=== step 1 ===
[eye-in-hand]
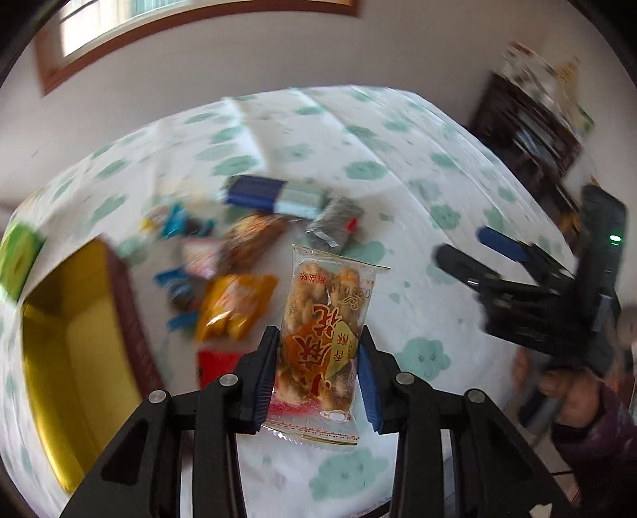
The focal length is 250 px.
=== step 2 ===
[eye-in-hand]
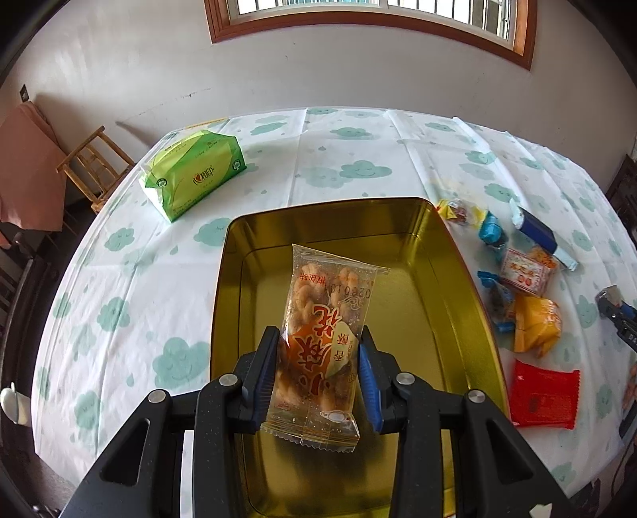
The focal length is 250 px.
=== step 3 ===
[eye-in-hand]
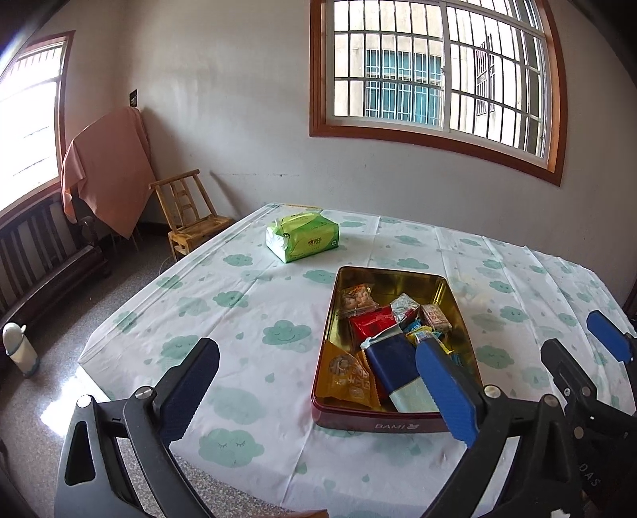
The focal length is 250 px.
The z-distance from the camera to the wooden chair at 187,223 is 1509 mm.
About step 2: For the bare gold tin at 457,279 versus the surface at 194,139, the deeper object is the surface at 194,139.
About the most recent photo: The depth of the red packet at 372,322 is 296 mm.
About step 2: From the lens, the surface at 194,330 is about 192 mm away.
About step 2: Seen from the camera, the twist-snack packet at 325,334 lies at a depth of 105 mm.
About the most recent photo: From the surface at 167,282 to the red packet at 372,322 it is 388 mm.
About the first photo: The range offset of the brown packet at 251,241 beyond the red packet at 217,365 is 48 mm.
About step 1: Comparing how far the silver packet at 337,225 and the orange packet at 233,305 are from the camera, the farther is the silver packet.
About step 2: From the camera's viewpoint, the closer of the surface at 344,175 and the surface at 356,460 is the surface at 356,460.
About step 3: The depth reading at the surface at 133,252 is 1800 mm.
